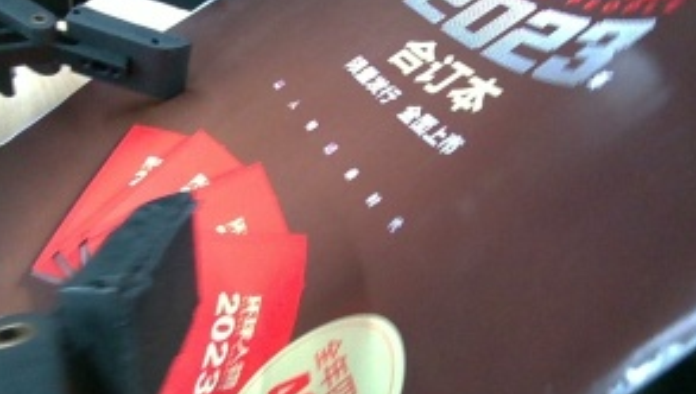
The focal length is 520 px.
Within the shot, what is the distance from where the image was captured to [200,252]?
0.449 feet

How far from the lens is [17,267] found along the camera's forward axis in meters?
0.164

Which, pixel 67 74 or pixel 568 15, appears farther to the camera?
pixel 67 74

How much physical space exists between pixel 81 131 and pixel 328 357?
146mm

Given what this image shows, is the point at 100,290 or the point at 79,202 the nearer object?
the point at 100,290

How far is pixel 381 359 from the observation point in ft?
0.344

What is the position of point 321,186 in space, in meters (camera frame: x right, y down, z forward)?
(-0.007, -0.003, 0.137)

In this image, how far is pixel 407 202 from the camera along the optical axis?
4.88 inches

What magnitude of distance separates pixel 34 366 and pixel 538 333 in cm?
7.7

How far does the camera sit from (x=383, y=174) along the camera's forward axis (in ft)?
0.431

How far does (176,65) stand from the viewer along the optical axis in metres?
0.173

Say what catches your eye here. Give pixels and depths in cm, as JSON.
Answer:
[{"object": "cover", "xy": [523, 205], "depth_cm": 11.2}]

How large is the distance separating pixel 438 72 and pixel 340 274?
0.064 m

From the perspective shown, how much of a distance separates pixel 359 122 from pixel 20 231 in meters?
0.127

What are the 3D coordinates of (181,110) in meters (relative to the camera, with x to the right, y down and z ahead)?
(-0.060, -0.031, 0.180)

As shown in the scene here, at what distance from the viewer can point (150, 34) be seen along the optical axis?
16.8 cm

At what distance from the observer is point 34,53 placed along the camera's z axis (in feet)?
0.524

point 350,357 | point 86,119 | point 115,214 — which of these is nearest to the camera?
point 350,357
